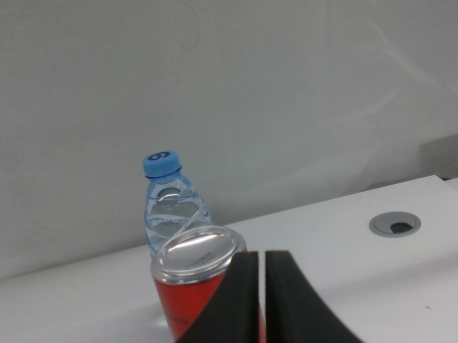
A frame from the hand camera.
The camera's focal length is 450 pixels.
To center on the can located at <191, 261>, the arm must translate left.
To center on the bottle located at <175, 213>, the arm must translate left.
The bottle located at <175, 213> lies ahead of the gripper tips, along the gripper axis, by 25.8 cm.
